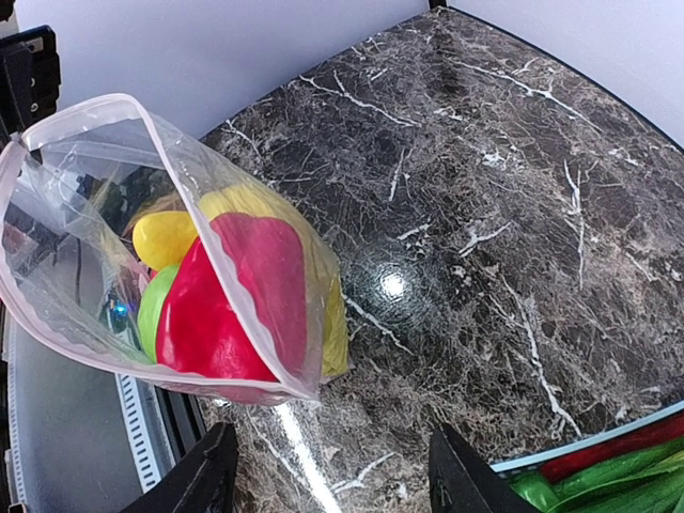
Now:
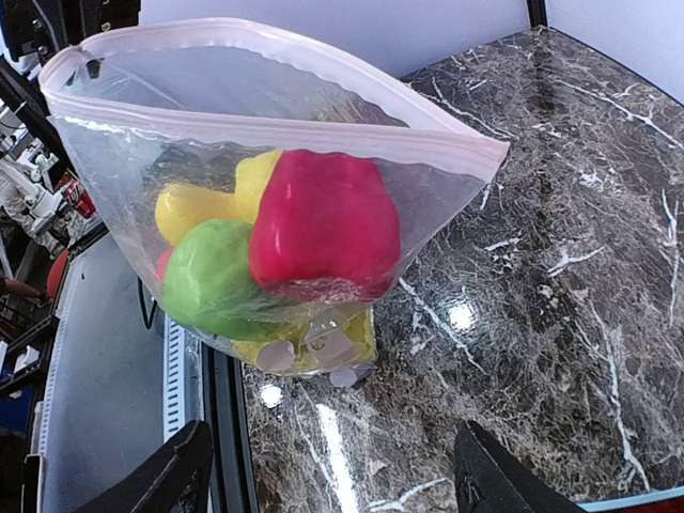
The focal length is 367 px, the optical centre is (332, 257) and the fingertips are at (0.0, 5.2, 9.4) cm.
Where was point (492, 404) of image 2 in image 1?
[423, 381]
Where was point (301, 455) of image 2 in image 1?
[263, 454]
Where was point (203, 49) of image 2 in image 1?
[113, 124]
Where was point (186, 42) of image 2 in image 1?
[98, 119]
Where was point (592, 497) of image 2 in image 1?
[529, 449]
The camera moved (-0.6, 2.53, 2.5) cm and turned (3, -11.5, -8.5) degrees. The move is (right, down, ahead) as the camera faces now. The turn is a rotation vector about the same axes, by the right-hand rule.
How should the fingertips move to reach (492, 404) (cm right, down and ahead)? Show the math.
Same point in image 1: (423, 381)
Lens distortion: too large to triangulate
Depth by eye ≈ 27.3 cm
Right of the camera ≈ 13.5 cm
Down from the camera ≈ 12.5 cm
Offset = (right, down, depth) - fingertips = (13.5, 12.5, 27.3) - (0.0, 5.2, 9.4) = (13.5, 7.3, 17.9) cm
Between the fingers? no
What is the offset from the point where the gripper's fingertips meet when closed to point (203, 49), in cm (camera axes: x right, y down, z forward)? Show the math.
Same point in image 1: (113, 124)
Lens distortion: large, but it mostly cancels out here
Without the rotation = (113, 124) rotated by (-3, 11.5, 8.5) degrees = (224, 133)
Shift in y = 133 - 49 = 84 px
Pixels from centre = 133 - 257 = -124 px
Depth = (focal length × move down - pixels from centre × move ahead) / shift = (367 × 2.53 - (-124) × 2.5) / 84 = (928.51 - (-310)) / 84 = 1238.51 / 84 = 14.7 cm
Right of the camera ≈ -6.1 cm
Down from the camera ≈ -9.8 cm
Offset = (right, down, depth) - fingertips = (-6.1, -9.8, 14.7) - (0.0, 5.2, 9.4) = (-6.1, -15.0, 5.3) cm
Between the fingers? no
